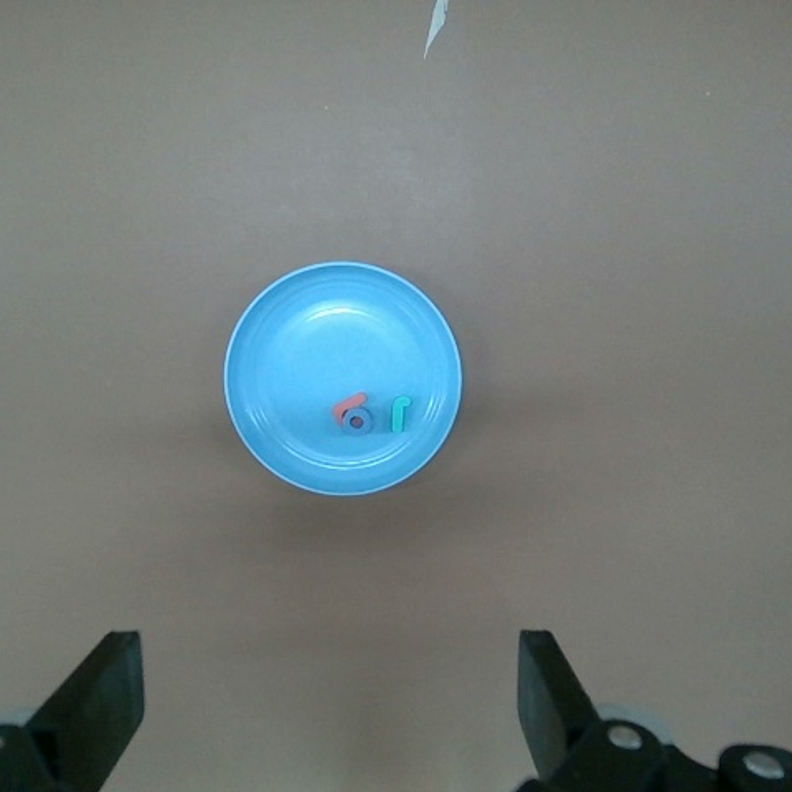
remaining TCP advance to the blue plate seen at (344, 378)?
About 39.0 centimetres, forward only.
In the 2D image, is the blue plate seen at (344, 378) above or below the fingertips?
In the 2D image, the blue plate seen at (344, 378) is above the fingertips.
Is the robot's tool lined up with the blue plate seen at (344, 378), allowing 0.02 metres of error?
No
